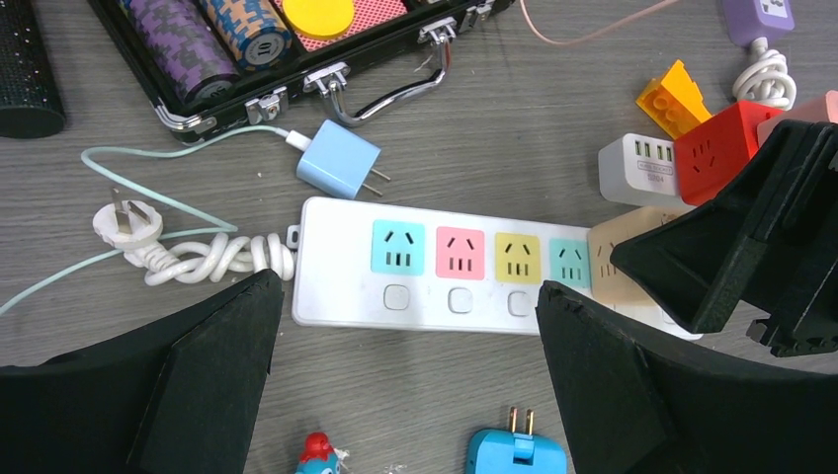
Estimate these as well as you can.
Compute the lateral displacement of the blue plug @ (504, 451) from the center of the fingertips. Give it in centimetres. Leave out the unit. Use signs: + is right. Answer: 5.8
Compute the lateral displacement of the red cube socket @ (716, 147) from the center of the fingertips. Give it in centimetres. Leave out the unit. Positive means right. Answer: 22.3
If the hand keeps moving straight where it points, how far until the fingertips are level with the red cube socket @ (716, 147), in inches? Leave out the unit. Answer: 6.6
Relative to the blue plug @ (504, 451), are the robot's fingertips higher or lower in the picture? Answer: higher
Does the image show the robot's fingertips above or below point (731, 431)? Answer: above
